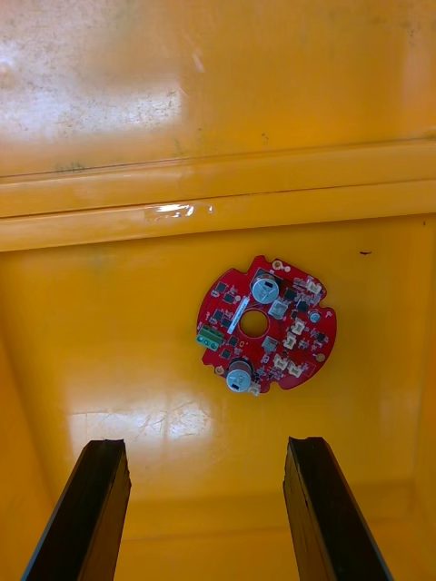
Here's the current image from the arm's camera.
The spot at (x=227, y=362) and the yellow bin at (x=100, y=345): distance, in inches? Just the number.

3.6

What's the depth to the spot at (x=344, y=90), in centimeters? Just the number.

20.6

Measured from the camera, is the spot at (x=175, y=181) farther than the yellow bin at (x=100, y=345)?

no

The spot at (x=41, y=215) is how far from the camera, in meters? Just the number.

0.162

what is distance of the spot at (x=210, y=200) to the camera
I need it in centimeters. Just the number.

16.0

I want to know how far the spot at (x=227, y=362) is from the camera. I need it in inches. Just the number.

9.7

